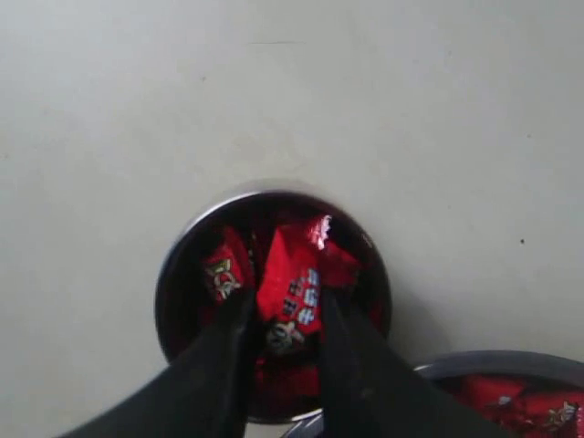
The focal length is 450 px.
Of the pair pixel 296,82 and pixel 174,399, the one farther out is pixel 296,82.
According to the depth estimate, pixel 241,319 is 0.096m from the camera.
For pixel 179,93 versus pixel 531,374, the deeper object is pixel 179,93.
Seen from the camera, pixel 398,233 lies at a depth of 0.206m.
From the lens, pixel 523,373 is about 0.173m away.
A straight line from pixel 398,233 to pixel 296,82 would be 0.083m long.
